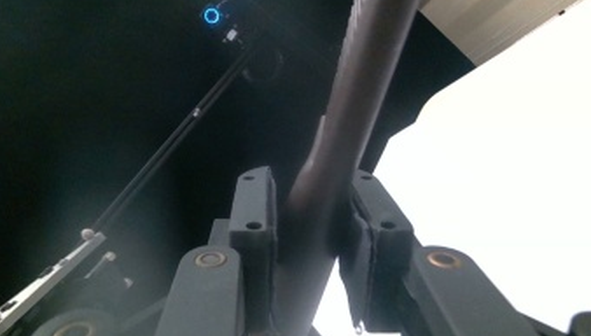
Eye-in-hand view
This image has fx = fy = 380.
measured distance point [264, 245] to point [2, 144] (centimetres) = 133.9
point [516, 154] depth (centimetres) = 30.0
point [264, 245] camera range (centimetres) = 7.3
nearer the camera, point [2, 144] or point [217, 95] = point [2, 144]
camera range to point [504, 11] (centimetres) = 141.7
